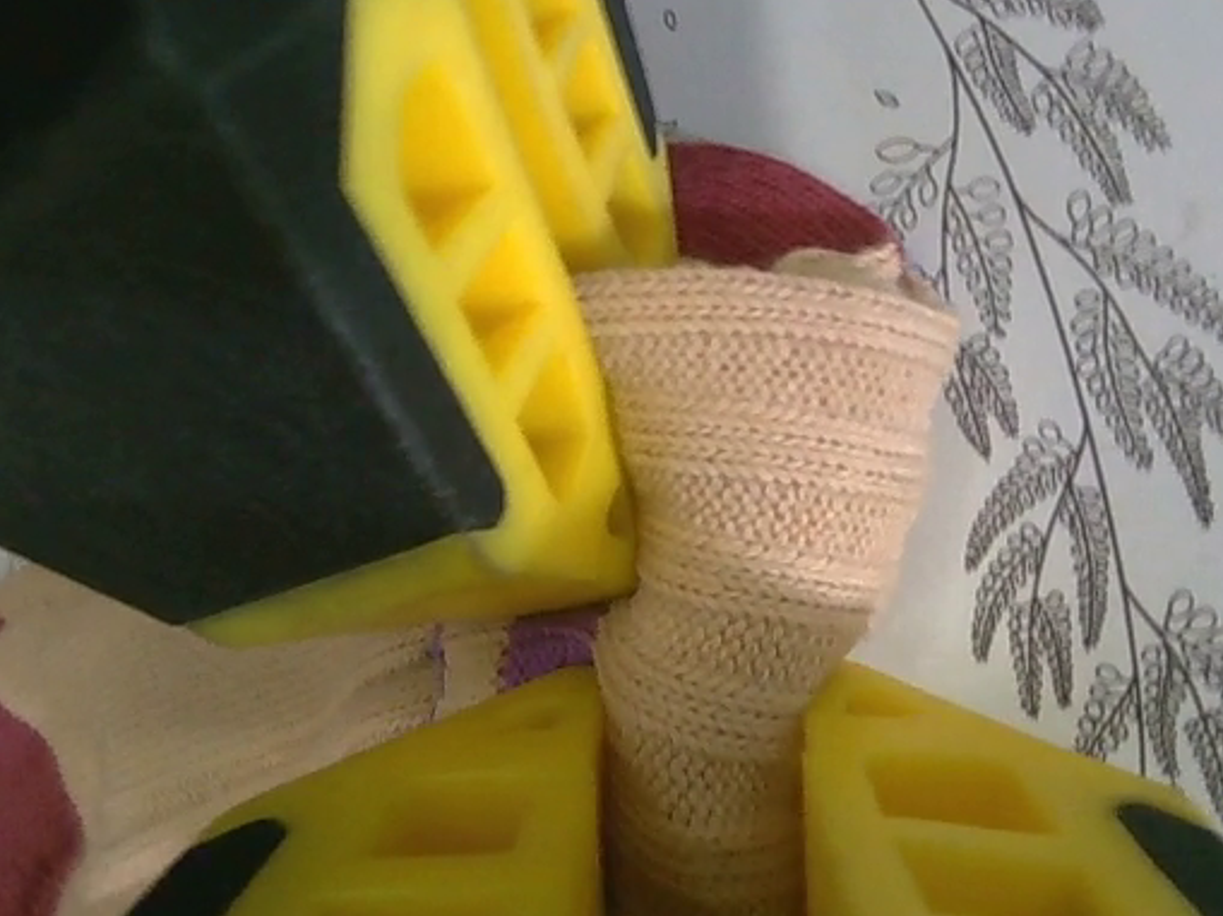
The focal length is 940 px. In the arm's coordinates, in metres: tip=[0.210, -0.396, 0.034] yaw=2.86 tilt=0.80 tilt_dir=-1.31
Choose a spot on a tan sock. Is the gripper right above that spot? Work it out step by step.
Tan sock: at (770, 441)
Where the gripper would land: (698, 712)
Error right in the picture ≈ 0.016 m
Error up in the picture ≈ 0.024 m
Picture right, in the arm's axes = (cos(yaw), sin(yaw)) = (cos(2.86), sin(2.86)) = (-0.961, 0.278)
Picture up, in the arm's axes = (-sin(yaw), cos(yaw)) = (-0.278, -0.961)
Move = error right × picture right + error up × picture up = 0.016 × (-0.961, 0.278) + 0.024 × (-0.278, -0.961) = (-0.022, -0.019) m
Goal = tip + move = (0.210, -0.396) + (-0.022, -0.019) = (0.188, -0.415) m
Distance to move = √((-0.022)² + (-0.019)²) = 0.029 m
Lined up (within 0.02 m)? 0.029 ≥ 0.02, so no
